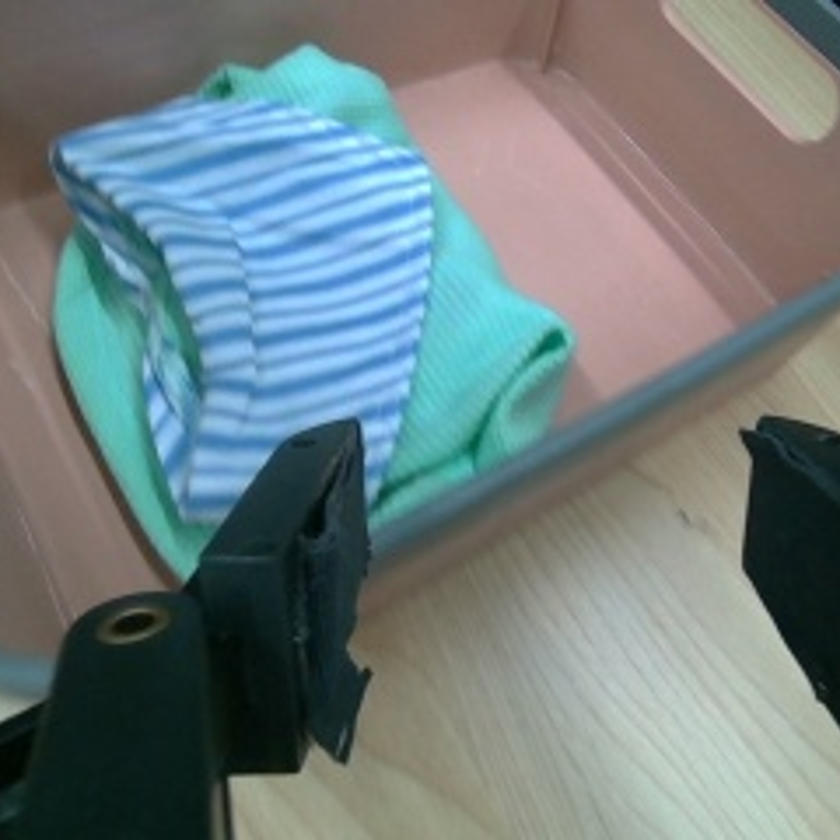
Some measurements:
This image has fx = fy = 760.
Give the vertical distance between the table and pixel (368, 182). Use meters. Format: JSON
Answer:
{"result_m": 0.032}
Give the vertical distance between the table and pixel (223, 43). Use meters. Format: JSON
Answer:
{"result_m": 0.033}
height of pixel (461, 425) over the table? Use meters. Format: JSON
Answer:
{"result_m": 0.031}
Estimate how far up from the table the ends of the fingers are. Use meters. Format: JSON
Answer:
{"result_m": 0.110}
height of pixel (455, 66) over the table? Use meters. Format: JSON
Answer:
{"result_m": 0.000}
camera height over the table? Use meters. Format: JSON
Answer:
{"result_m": 0.210}
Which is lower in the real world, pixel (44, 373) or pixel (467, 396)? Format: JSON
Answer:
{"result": "pixel (44, 373)"}
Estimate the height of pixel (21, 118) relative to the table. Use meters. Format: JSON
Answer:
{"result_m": 0.025}
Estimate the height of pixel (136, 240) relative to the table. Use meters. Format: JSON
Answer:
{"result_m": 0.026}
